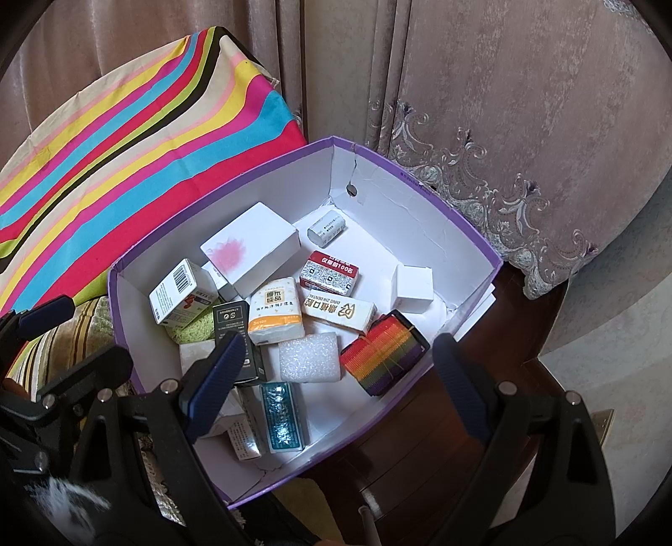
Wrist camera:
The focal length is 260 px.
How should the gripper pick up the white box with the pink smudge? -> Grip opposite sides gently, without crushing it.
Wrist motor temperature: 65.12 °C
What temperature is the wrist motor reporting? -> The wrist motor is reporting 65.12 °C.
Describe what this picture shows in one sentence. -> A wide-angle view past dark gripper parts shows a white bin with a purple rim holding assorted small boxes and packages, beside a brightly striped fabric and patterned curtains.
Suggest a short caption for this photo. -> Gripper above a bin of small packages
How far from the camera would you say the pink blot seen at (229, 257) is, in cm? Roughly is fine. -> 25 centimeters, roughly.
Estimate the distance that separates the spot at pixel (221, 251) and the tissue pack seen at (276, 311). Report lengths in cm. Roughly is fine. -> approx 8 centimeters
